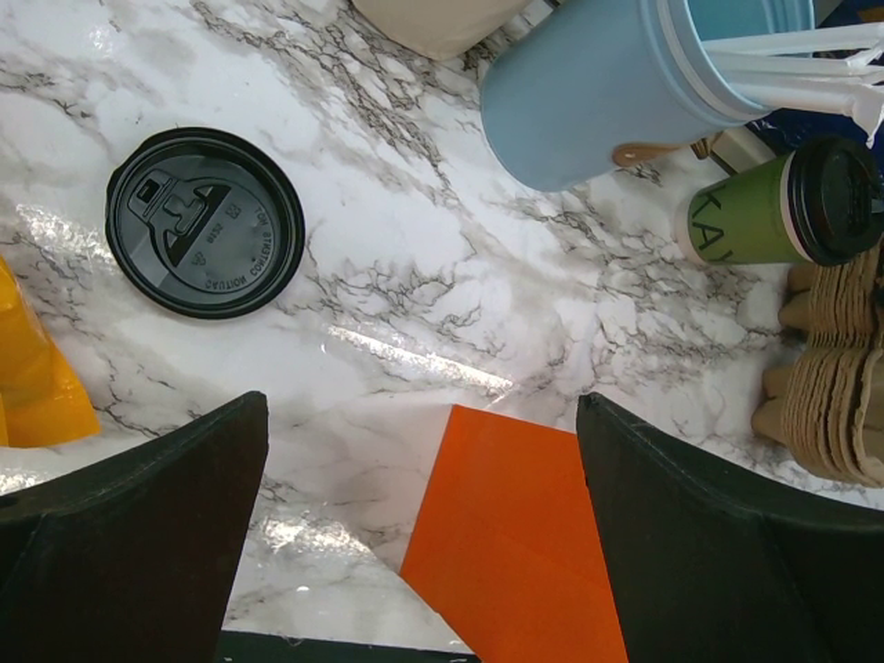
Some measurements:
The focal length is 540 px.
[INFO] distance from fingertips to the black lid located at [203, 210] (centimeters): 18.9
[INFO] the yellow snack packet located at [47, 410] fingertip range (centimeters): 17.5
